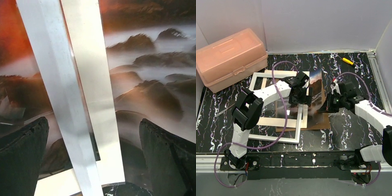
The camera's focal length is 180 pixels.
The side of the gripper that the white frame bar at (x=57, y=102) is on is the left.
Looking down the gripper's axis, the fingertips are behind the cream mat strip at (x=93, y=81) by 2.7 cm.
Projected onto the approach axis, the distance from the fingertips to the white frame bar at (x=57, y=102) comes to 0.7 cm.
